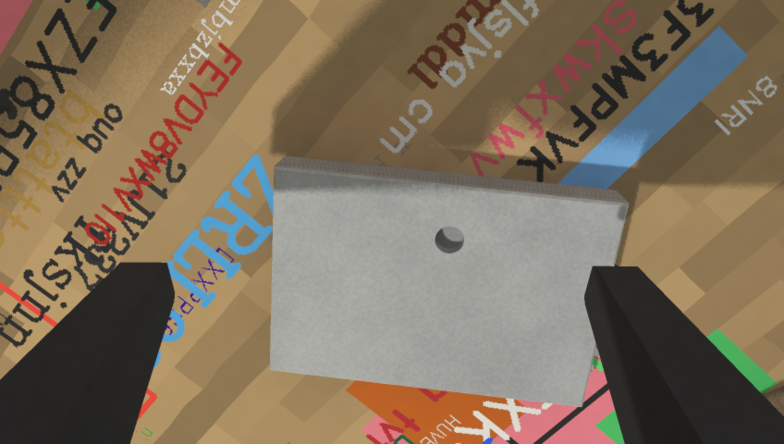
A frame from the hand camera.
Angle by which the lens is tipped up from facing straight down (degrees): 20
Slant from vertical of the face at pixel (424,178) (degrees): 2
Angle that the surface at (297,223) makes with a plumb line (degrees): 90
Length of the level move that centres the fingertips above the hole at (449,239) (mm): 12
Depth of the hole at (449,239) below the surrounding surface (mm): 3
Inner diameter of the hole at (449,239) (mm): 6
